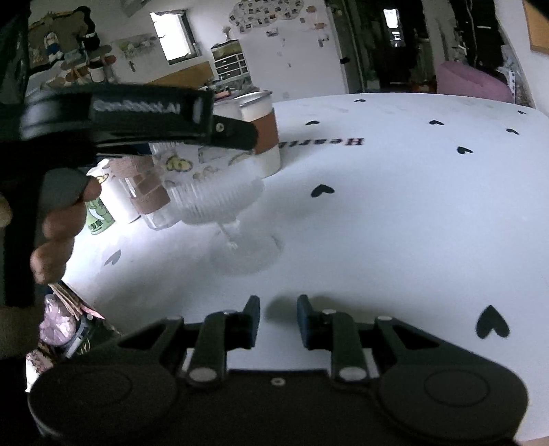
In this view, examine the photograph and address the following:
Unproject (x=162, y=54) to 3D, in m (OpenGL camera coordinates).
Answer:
(-1.303, 2.024, -2.040)

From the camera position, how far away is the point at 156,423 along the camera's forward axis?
0.116 feet

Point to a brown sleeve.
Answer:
(264, 130)

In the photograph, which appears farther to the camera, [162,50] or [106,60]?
[162,50]

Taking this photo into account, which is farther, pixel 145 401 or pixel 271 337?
pixel 271 337

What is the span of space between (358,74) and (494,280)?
3813 millimetres

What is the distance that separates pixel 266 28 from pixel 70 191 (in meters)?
3.121

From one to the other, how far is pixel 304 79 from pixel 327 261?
9.729 feet

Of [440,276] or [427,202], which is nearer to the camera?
[440,276]

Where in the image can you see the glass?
(212, 196)

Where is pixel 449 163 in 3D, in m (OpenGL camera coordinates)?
(0.200, 0.089, -0.246)

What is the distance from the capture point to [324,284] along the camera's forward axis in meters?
0.176

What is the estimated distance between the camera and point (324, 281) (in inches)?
7.03

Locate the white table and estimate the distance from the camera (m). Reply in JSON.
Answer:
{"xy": [394, 213], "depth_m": 0.210}

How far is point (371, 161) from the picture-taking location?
287 millimetres

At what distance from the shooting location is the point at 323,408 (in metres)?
0.043

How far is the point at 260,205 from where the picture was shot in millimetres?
274

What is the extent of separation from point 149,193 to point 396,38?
176.65 inches

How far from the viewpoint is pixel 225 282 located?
0.664ft

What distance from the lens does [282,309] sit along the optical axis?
170mm
